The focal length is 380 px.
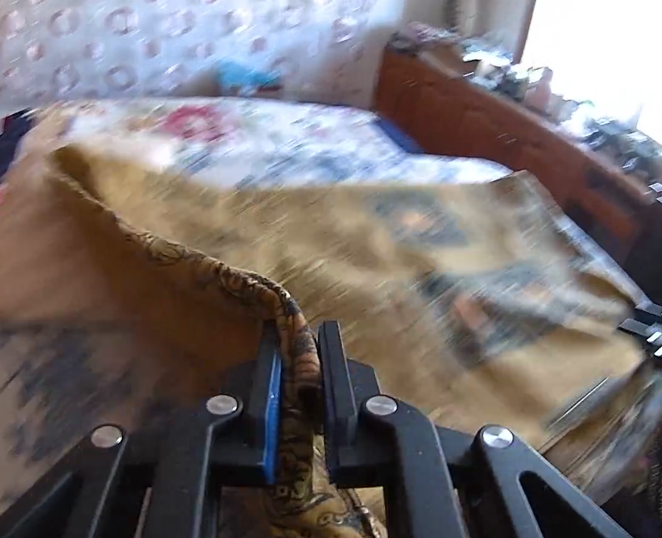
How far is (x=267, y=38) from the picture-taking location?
174.5cm

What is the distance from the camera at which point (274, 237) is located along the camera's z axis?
297 millimetres

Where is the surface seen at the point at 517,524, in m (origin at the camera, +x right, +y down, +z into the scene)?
(0.030, 0.042, 0.045)

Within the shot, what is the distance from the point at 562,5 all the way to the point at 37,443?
236.3 centimetres

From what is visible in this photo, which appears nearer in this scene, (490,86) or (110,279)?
(110,279)

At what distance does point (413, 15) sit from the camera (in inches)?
76.31

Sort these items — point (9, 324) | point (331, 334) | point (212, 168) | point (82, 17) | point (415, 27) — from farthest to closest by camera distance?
point (415, 27), point (82, 17), point (212, 168), point (9, 324), point (331, 334)

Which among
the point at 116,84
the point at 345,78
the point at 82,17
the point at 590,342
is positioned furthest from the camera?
the point at 345,78

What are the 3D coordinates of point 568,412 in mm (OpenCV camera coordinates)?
(162, 100, 205)

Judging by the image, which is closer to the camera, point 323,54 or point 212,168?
point 212,168

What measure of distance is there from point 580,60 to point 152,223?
6.800 feet

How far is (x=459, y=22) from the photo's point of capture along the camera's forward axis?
1760 mm

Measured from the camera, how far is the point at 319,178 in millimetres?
405

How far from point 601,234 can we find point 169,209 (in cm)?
139.5

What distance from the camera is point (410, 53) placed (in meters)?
1.875

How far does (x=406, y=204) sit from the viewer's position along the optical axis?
38.5 centimetres

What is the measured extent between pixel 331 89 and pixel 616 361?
7.132ft

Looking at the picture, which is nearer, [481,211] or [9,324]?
[9,324]

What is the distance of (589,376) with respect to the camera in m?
0.231

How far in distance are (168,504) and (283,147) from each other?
1102 millimetres

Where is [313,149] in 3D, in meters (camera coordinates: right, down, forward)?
(-0.051, -0.368, 1.116)

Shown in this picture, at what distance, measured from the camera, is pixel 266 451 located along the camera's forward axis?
0.222ft

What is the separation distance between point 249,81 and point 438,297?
1.821m
